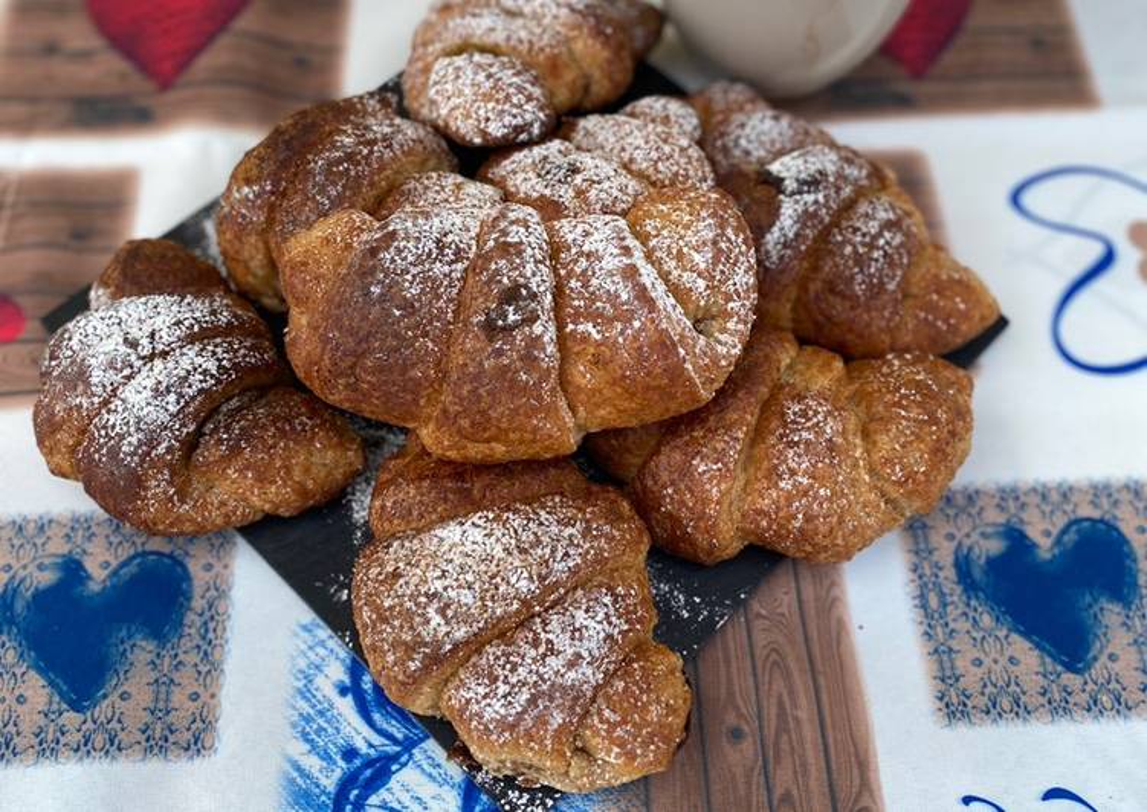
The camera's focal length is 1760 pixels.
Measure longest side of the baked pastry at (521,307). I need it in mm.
115

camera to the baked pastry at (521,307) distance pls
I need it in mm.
428

